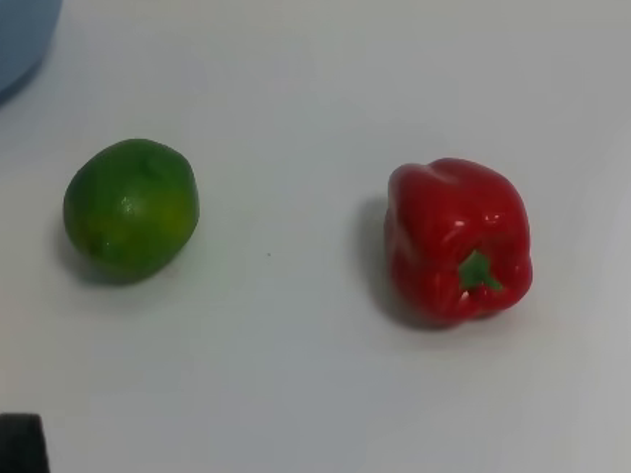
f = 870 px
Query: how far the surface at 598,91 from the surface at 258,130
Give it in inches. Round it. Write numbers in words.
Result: Nine inches.
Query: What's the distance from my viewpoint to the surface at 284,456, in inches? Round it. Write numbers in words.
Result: Sixteen inches.
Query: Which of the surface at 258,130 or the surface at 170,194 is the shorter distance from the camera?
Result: The surface at 170,194.
